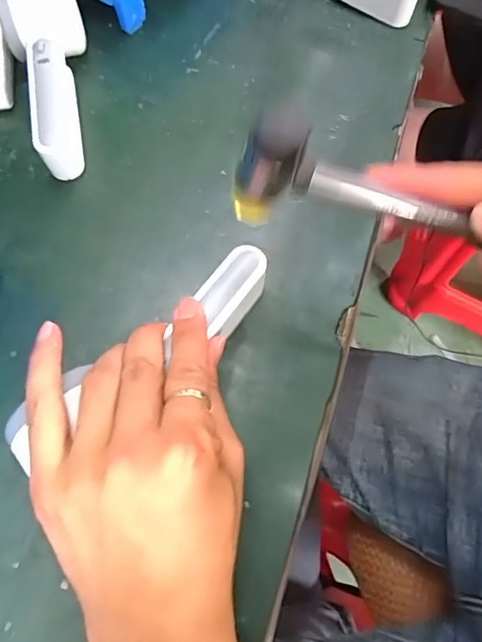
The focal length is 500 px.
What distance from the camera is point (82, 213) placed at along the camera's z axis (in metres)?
0.35

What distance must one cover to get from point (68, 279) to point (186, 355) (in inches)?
5.20

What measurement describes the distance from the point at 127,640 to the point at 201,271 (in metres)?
0.20

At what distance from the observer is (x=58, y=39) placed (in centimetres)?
37.5

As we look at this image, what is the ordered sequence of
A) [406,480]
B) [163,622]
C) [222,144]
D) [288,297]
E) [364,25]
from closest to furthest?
1. [163,622]
2. [288,297]
3. [222,144]
4. [364,25]
5. [406,480]

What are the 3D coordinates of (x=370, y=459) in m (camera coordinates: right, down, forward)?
(0.120, 0.124, 0.480)

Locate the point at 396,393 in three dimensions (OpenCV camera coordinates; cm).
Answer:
(14.5, 6.4, 47.1)

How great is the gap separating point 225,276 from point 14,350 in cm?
14.3

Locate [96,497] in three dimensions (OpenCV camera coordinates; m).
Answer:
(-0.056, 0.066, 0.209)

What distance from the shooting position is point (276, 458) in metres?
0.30

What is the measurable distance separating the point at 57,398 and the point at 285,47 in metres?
0.33

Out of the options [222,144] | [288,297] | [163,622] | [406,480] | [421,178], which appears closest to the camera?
[421,178]

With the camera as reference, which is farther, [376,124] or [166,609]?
[376,124]

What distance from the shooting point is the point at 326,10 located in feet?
1.35

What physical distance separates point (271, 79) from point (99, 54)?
15.1cm

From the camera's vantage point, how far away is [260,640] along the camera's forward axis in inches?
10.67

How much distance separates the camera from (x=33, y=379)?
23.9 cm

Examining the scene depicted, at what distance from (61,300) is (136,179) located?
104 mm

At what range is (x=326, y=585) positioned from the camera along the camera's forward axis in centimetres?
76.3

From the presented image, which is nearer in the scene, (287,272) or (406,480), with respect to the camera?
(287,272)

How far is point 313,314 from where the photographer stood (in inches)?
12.74

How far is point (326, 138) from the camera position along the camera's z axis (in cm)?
35.9

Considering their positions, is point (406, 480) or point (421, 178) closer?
point (421, 178)
